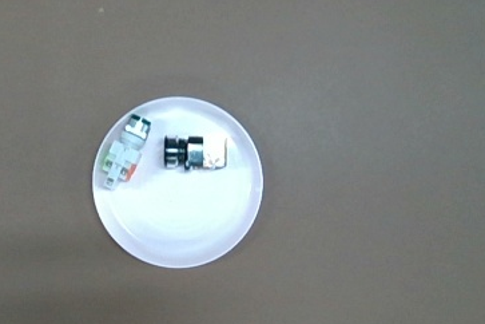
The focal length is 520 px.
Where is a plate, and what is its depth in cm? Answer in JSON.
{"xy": [178, 217], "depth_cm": 57.5}
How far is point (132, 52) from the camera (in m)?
0.577
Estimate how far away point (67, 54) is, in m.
0.580
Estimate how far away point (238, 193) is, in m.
0.568
